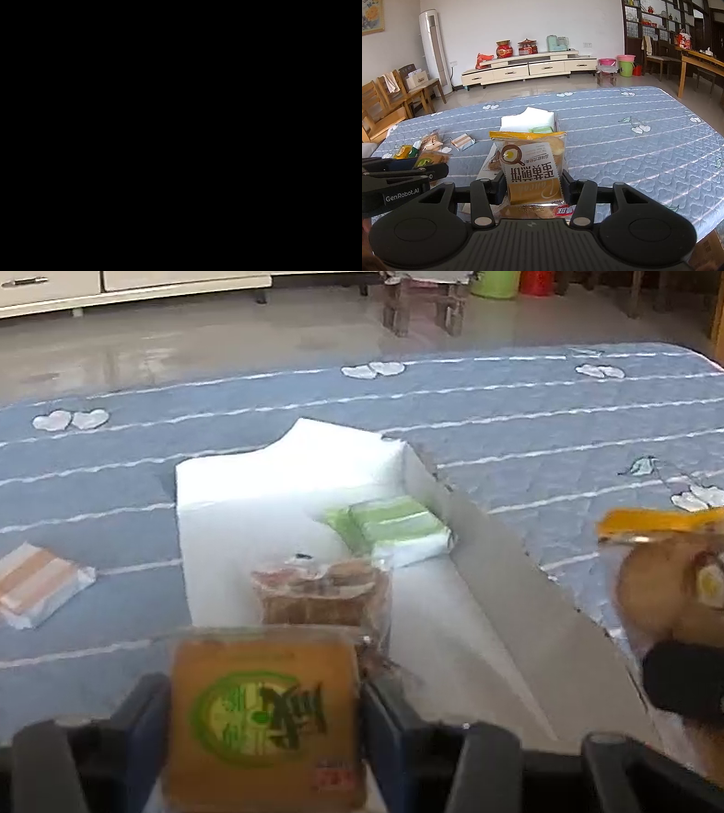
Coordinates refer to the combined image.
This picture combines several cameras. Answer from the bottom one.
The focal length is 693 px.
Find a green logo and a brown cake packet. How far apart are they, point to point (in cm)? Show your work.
Green logo: at (263, 716), depth ≈ 13.1 cm
Brown cake packet: at (320, 592), depth ≈ 35.5 cm
Offset across the image ≈ 2.7 cm
Depth offset = 35.5 - 13.1 = 22.4 cm
Total distance = √(offset across the image² + depth offset²) = √(2.7² + 22.4²) = 22.6 cm
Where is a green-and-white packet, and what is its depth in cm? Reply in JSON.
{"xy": [390, 528], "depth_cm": 42.5}
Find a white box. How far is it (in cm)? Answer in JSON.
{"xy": [320, 477], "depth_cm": 49.6}
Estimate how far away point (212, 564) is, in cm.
43.0
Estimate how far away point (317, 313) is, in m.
2.686
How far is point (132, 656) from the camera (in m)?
0.365
